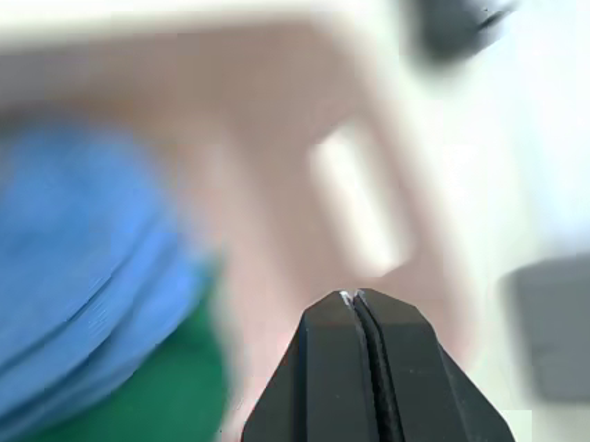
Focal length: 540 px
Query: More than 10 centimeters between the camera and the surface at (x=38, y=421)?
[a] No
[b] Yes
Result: [b]
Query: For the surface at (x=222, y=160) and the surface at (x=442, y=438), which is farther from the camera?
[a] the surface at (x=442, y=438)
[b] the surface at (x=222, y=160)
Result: [b]
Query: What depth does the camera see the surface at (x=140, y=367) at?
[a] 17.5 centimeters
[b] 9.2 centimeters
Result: [a]
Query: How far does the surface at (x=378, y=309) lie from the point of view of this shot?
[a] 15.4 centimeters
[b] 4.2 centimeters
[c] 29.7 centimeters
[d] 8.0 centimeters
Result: [d]
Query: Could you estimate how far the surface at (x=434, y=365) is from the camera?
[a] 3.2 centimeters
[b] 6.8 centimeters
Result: [b]
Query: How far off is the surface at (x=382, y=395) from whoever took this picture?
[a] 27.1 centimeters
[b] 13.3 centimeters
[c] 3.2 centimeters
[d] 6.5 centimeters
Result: [d]
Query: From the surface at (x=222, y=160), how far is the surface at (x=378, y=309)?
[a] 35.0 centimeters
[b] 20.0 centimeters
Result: [b]
